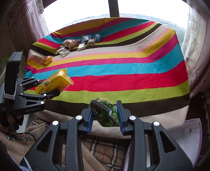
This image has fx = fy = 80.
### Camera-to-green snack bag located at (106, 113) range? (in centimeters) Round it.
It's roughly 9cm from the lens.

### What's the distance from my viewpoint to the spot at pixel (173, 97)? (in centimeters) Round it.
That's 19cm.

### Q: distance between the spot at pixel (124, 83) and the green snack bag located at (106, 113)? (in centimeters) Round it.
I get 17cm.

